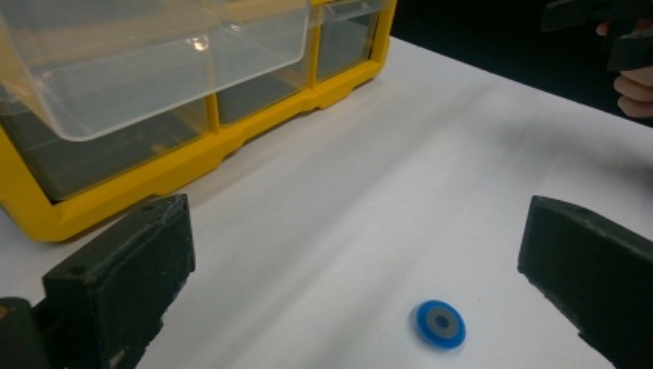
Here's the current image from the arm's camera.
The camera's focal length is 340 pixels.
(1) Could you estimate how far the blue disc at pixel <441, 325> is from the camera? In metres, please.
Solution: about 0.195m
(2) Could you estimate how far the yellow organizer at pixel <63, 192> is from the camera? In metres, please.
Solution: about 0.202m
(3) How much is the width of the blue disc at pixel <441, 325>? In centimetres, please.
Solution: about 2.9cm
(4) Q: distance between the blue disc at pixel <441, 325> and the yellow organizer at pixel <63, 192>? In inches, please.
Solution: about 9.5in
